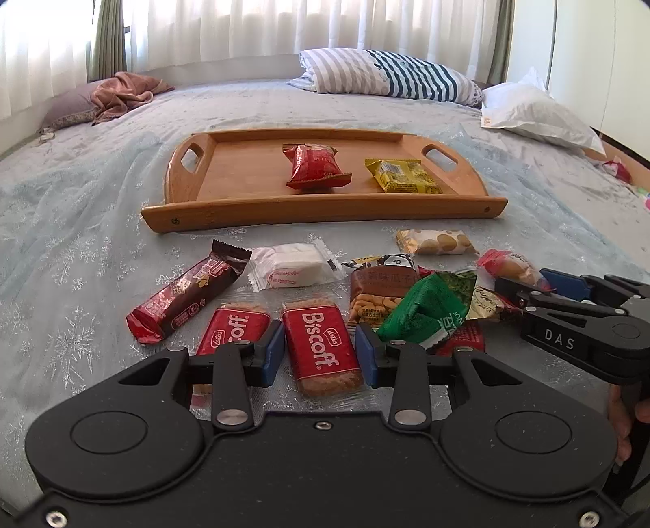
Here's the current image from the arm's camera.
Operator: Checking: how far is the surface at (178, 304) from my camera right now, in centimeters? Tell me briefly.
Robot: 16.4 cm or so.
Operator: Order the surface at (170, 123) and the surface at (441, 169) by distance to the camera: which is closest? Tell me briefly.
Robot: The surface at (441, 169).
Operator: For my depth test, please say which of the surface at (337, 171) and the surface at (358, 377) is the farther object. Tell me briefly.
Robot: Probably the surface at (337, 171).
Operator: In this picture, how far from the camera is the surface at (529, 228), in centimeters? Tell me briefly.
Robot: Approximately 29.9 cm.
